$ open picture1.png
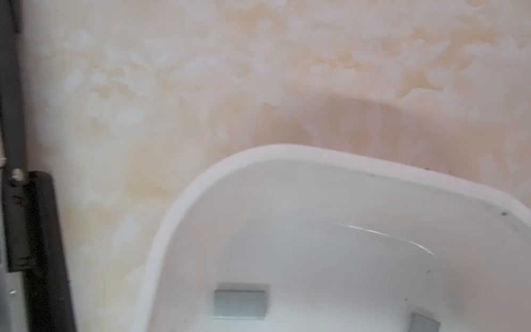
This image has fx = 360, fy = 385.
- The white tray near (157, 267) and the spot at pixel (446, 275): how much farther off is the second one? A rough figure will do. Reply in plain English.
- Measured from the camera, the spot at pixel (446, 275) sits behind the white tray near (157, 267) by 60 mm.
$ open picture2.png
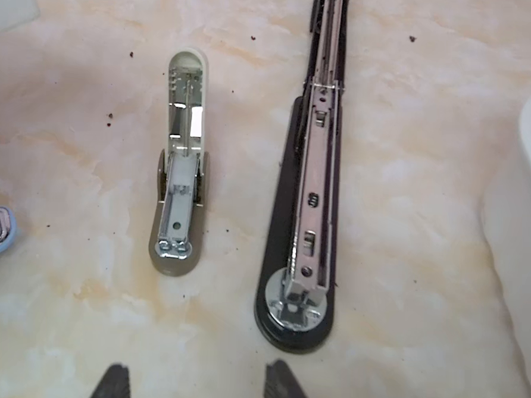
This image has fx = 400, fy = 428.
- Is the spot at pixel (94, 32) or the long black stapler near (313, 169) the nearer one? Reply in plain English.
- Comparing the spot at pixel (94, 32) with the long black stapler near (313, 169), the nearer to the camera is the long black stapler near (313, 169).
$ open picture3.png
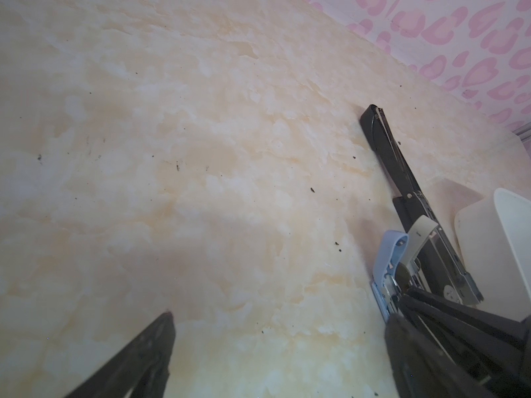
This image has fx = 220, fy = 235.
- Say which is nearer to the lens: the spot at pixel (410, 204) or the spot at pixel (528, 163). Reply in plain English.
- Between the spot at pixel (528, 163) and the spot at pixel (410, 204), the nearer to the camera turns out to be the spot at pixel (410, 204).
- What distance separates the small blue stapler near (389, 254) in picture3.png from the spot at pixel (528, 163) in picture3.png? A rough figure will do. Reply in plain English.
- The direct distance between the small blue stapler near (389, 254) in picture3.png and the spot at pixel (528, 163) in picture3.png works out to 734 mm.
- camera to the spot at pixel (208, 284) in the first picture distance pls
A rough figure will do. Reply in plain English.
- The camera sees the spot at pixel (208, 284) in the first picture at a depth of 181 mm.
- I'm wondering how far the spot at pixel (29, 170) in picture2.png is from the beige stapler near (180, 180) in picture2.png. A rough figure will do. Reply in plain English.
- The vector from the beige stapler near (180, 180) in picture2.png to the spot at pixel (29, 170) in picture2.png has a length of 105 mm.
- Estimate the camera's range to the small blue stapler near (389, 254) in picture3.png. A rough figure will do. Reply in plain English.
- Seen from the camera, the small blue stapler near (389, 254) in picture3.png lies at a depth of 211 mm.
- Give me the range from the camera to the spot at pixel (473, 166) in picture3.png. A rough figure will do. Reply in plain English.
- The camera is separated from the spot at pixel (473, 166) in picture3.png by 446 mm.
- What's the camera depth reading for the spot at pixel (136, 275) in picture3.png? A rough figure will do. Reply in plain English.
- The distance between the lens and the spot at pixel (136, 275) in picture3.png is 170 mm.
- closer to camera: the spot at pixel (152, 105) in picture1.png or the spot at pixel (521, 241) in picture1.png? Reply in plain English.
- The spot at pixel (152, 105) in picture1.png and the spot at pixel (521, 241) in picture1.png differ in depth, and the closer of them is the spot at pixel (521, 241) in picture1.png.
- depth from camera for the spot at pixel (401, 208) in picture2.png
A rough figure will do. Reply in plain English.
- In camera coordinates, the spot at pixel (401, 208) in picture2.png has a depth of 246 mm.
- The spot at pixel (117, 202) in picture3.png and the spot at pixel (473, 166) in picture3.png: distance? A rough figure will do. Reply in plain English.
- Straight-line distance, the spot at pixel (117, 202) in picture3.png to the spot at pixel (473, 166) in picture3.png: 621 mm.
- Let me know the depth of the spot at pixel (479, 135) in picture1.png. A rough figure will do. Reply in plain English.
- The range from the camera to the spot at pixel (479, 135) in picture1.png is 202 mm.
